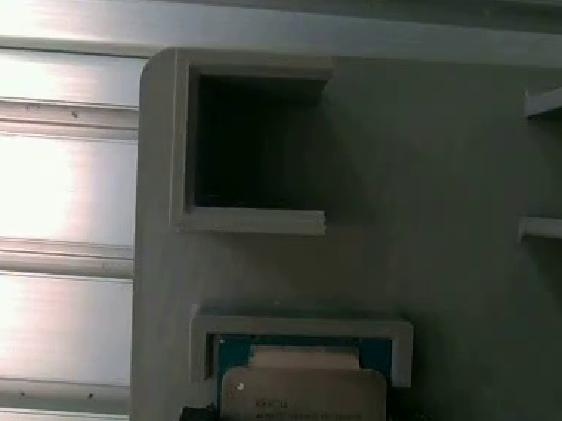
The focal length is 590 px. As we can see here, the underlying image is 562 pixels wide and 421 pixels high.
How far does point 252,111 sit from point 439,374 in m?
0.09

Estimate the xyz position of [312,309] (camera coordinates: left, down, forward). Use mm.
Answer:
(-9, 28, 164)

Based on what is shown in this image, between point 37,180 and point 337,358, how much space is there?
0.10m

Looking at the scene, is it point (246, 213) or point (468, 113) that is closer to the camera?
point (246, 213)

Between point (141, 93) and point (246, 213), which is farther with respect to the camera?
point (141, 93)

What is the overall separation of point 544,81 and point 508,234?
1.74 inches

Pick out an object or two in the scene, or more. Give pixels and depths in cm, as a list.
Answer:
- grey holder plate (460,183): 16.5 cm

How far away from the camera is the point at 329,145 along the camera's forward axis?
0.16 meters

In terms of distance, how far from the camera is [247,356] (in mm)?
153

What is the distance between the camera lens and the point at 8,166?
164mm

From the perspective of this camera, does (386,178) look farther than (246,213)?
Yes

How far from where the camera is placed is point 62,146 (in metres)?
0.16

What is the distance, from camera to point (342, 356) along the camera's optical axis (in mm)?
154

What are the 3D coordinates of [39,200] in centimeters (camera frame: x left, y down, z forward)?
(6.9, -0.3, 16.5)

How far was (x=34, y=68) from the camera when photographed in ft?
0.54

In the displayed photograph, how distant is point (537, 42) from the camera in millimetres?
171

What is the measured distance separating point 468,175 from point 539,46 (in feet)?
0.15

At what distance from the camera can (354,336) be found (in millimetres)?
157
